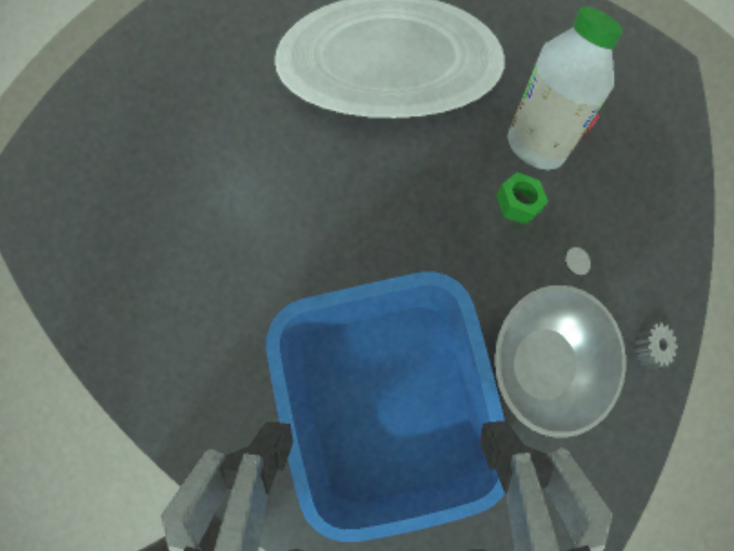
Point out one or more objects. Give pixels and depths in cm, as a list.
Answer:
- bin (386, 406): 20.8 cm
- coin (578, 260): 23.2 cm
- bottle (565, 90): 18.2 cm
- bowl (560, 360): 20.8 cm
- nut (524, 190): 24.8 cm
- plate (389, 57): 30.8 cm

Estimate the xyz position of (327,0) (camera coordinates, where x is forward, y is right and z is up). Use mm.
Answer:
(363, -55, 356)

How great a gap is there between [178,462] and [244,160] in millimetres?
243

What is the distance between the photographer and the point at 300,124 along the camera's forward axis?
28.8cm

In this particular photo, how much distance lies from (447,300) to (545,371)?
9.0 centimetres

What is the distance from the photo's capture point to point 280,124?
0.290 m

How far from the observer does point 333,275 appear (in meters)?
0.241

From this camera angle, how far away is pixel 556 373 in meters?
0.206

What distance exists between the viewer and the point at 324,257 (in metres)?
0.246

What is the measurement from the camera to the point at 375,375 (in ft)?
0.705

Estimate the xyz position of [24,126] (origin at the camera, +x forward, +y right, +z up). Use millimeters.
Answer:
(363, -583, 261)

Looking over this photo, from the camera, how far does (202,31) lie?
0.364 m

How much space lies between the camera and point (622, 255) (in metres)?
0.233

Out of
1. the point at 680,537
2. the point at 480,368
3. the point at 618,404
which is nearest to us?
the point at 480,368

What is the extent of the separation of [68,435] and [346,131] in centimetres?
143.0

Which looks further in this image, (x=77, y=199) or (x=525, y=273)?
(x=77, y=199)

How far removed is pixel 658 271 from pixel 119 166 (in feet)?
1.698

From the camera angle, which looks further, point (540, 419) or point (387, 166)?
point (387, 166)
